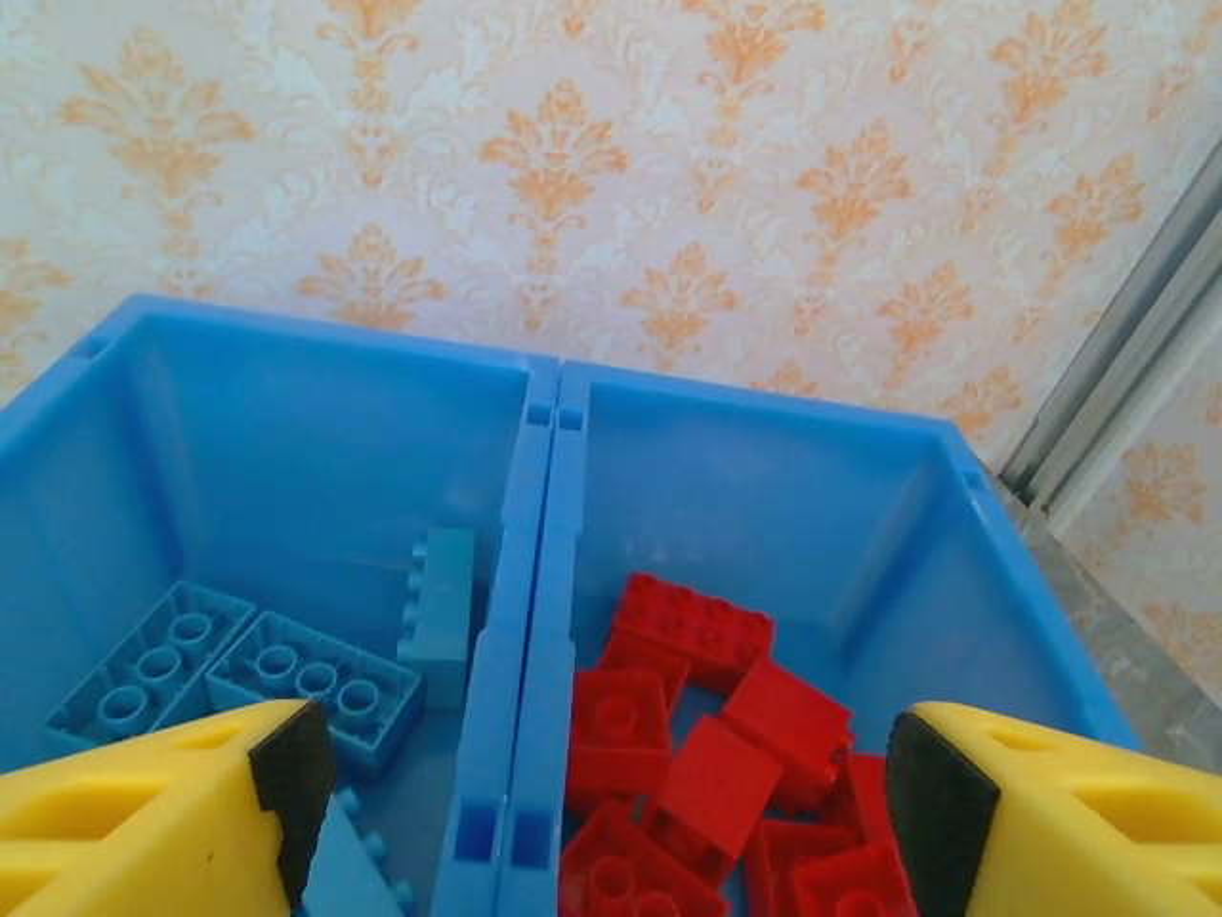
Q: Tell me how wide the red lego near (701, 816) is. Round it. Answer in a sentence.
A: To grasp the red lego near (701, 816), the gripper must open about 3 cm.
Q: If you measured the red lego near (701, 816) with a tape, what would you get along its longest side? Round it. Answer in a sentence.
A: At full length, the red lego near (701, 816) measures close to 4 cm.
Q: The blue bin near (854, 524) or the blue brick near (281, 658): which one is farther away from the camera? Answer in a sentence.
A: Of the blue bin near (854, 524) and the blue brick near (281, 658), the one farther from the camera is the blue bin.
